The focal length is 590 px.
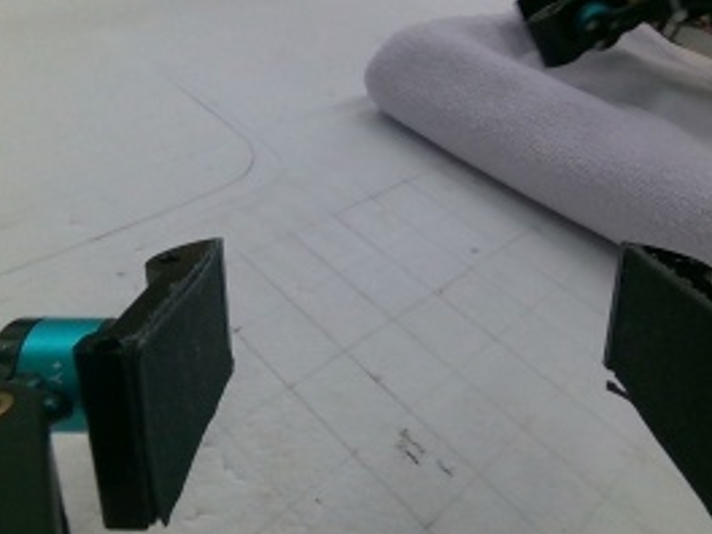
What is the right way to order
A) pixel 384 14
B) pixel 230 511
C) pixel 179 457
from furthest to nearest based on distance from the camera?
1. pixel 384 14
2. pixel 230 511
3. pixel 179 457

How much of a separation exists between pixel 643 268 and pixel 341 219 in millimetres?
127

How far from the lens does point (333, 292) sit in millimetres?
180

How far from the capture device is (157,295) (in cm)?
7.8

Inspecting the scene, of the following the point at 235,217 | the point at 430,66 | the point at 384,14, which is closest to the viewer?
the point at 235,217

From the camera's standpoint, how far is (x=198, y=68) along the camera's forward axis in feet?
0.91

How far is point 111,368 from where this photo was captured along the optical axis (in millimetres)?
65

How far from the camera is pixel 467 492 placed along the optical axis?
0.454ft

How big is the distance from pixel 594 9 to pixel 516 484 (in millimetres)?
187

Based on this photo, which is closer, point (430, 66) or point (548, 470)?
point (548, 470)

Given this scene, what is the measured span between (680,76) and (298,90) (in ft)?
0.59

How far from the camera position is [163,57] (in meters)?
0.28

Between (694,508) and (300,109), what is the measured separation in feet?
0.69

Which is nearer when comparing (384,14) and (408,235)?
(408,235)

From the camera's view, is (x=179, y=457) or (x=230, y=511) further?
(x=230, y=511)

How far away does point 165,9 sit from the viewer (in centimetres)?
32.9

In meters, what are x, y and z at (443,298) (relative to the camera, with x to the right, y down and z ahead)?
(0.028, 0.010, 0.186)

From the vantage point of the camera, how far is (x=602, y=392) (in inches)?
6.57

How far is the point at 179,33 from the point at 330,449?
251mm

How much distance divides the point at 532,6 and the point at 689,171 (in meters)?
0.11

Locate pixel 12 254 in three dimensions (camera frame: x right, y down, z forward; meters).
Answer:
(-0.101, -0.004, 0.172)

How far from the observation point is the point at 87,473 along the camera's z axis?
11.9 cm

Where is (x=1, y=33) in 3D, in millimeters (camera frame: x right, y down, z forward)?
(-169, -112, 276)
